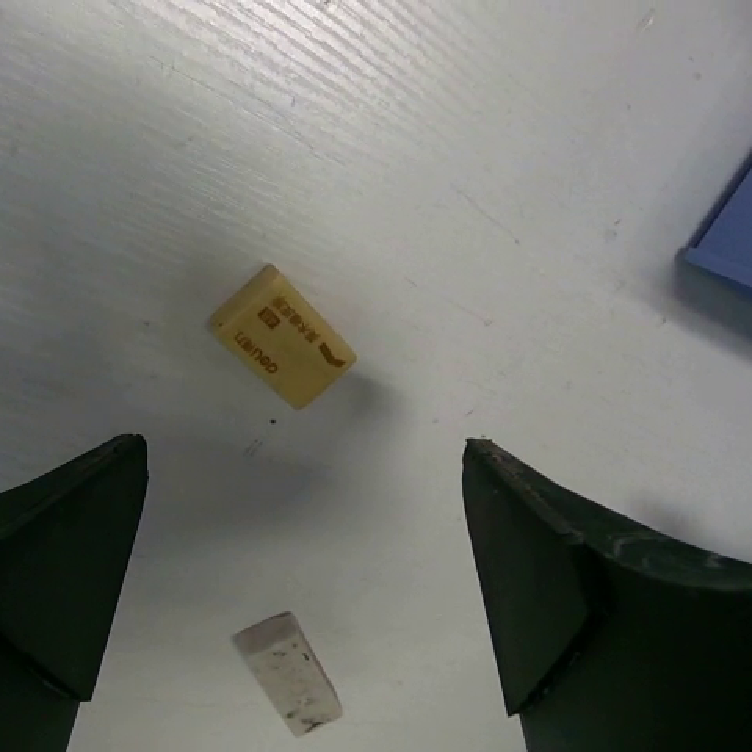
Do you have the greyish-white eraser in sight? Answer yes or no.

yes

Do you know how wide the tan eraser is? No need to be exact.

around 2 cm

